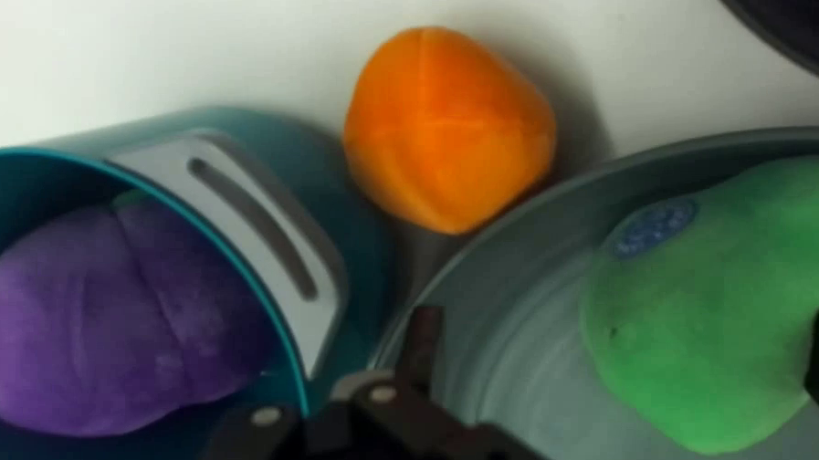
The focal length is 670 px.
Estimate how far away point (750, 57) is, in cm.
18.3
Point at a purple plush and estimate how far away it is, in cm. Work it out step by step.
Pixel: (116, 321)
Edges: (69, 213), (150, 425)
Size in pixels = √((150 - 69)² + (425 - 213)²) = 227 px
Real size ≈ 6.4 cm
Depth = focal length × real size / size in pixels = 670 × 6.4 / 227 = 18.9 cm
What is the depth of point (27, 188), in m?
0.178
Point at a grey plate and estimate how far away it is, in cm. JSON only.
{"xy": [517, 350], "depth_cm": 22.0}
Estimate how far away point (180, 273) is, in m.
0.182
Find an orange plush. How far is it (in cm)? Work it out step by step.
Pixel: (444, 130)
Edges: (362, 69), (521, 196)
Size in pixels = √((521 - 362)² + (196 - 69)²) = 203 px
Real size ≈ 5.3 cm
Depth = focal length × real size / size in pixels = 670 × 5.3 / 203 = 17.5 cm
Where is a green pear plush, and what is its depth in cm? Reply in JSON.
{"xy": [728, 295], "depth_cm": 14.6}
